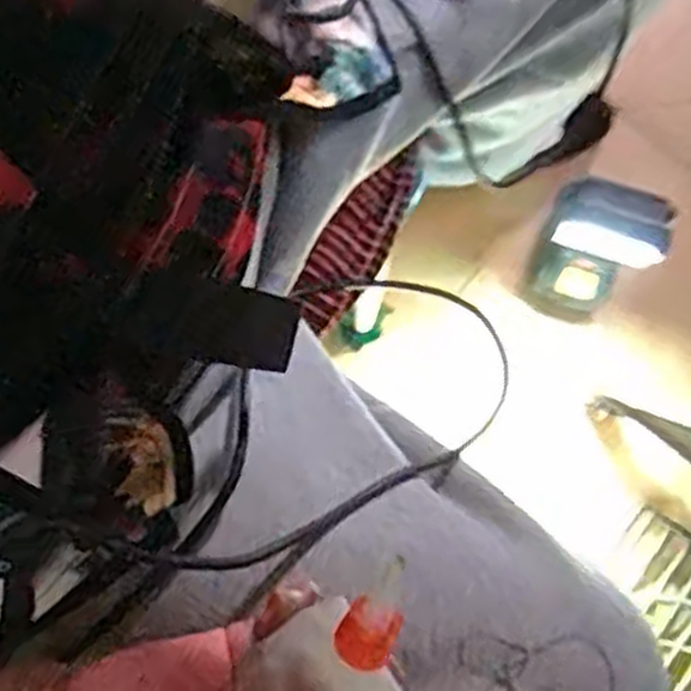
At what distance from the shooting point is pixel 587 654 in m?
0.400

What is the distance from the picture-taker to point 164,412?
0.352m

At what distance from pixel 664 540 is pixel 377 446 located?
587 mm

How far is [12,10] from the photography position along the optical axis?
20.8 cm

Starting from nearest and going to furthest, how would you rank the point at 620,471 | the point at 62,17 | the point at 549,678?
the point at 62,17 → the point at 549,678 → the point at 620,471

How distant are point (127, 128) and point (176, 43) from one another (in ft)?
0.091

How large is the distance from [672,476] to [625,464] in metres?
0.045

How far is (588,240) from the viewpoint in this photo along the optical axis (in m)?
0.846

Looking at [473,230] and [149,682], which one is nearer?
[149,682]

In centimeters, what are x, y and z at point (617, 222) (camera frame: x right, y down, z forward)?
(23.6, -10.7, 81.7)

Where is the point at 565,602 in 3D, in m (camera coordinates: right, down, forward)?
(0.097, 0.114, 0.416)

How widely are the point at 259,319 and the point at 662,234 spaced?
54.0 cm

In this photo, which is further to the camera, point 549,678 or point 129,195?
point 549,678

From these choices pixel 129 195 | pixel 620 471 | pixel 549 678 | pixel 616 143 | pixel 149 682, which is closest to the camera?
pixel 129 195

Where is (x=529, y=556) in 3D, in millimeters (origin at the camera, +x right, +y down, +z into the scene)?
(84, 97, 430)

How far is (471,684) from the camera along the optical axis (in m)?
0.391

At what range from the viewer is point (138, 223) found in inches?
11.74

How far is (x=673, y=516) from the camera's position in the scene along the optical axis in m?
0.928

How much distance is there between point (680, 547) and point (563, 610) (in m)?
0.568

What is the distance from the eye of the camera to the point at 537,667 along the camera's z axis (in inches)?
15.55

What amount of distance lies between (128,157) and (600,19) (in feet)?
1.271

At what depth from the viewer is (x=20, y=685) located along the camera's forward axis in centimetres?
32.8

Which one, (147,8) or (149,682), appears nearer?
(147,8)
